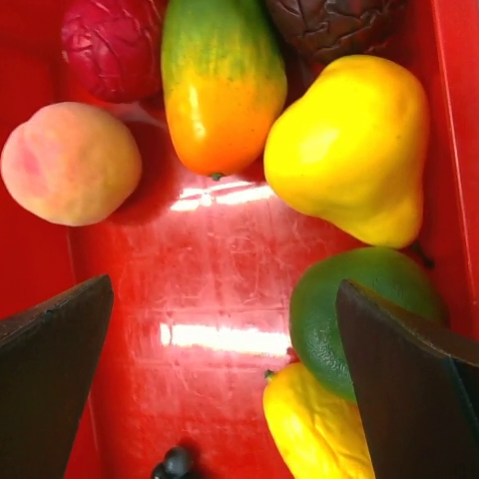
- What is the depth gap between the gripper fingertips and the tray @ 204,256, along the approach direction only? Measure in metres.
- 0.073 metres.
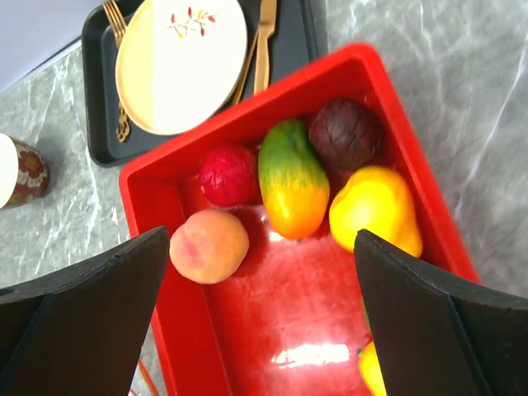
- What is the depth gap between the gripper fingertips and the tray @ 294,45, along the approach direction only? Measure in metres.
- 0.286 metres.
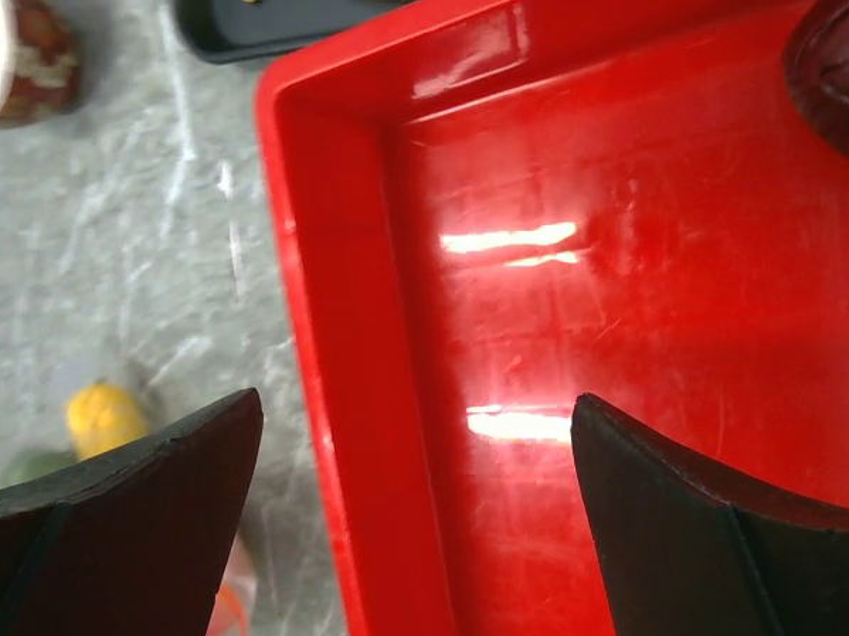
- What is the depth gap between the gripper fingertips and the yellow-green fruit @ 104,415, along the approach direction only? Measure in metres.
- 0.128 metres.
